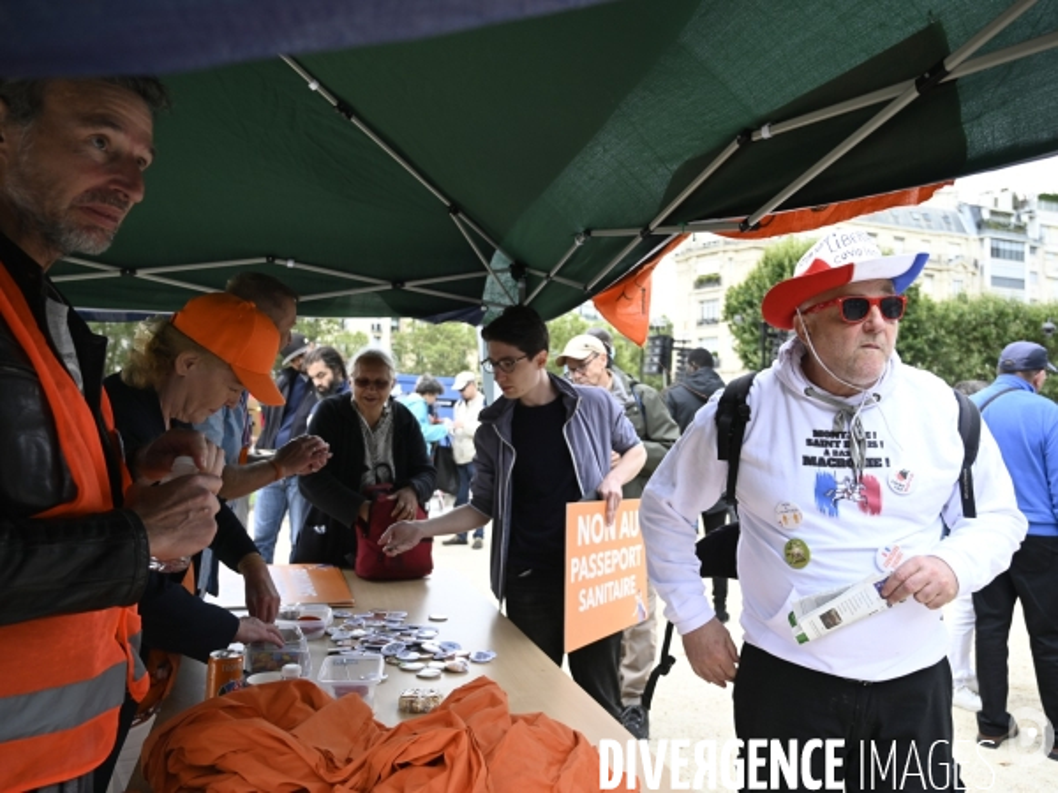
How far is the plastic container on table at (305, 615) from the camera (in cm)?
260.3
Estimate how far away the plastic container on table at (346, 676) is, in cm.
192.6
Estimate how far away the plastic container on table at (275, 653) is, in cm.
196.6
